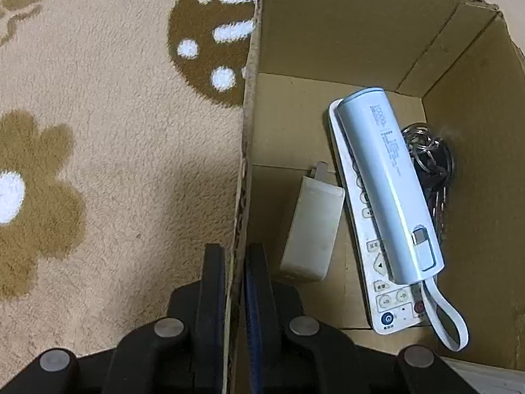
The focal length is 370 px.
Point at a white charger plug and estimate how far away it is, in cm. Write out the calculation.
Position in the image: (312, 227)
Edge pixels: (287, 215), (338, 227)
Size in pixels = sqrt((338 - 287)**2 + (227 - 215)**2) = 52 px
Actual size ~ 2.6 cm
Distance from the camera = focal length * actual size / size in pixels = 370 * 2.6 / 52 = 18.5 cm
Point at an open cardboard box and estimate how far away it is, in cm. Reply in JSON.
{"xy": [500, 141], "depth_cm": 16.2}
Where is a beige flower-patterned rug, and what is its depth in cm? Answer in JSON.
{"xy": [28, 69], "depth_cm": 25.0}
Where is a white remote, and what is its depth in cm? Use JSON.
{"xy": [380, 284], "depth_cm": 19.1}
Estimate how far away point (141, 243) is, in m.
0.203
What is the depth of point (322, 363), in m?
0.067
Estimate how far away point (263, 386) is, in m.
0.067
